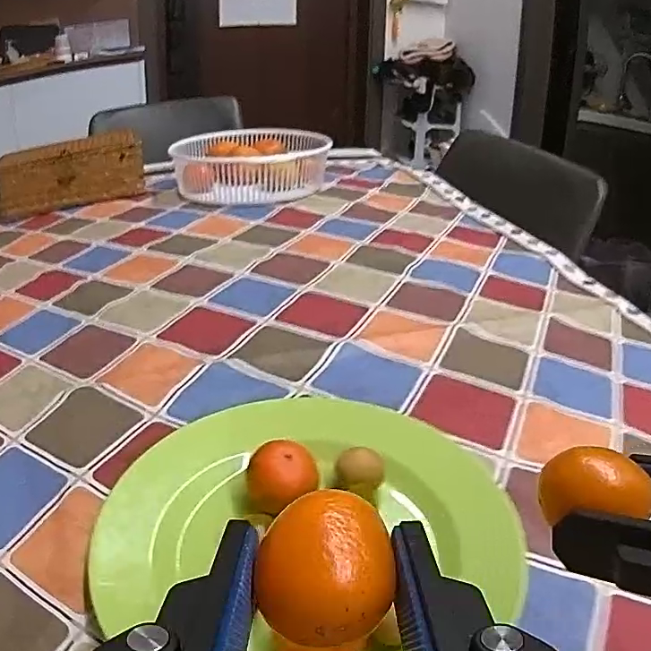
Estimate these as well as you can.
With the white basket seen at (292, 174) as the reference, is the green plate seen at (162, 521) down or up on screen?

down

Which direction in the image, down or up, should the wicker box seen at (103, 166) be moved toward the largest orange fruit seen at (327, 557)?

down

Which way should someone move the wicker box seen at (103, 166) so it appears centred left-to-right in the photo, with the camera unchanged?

right

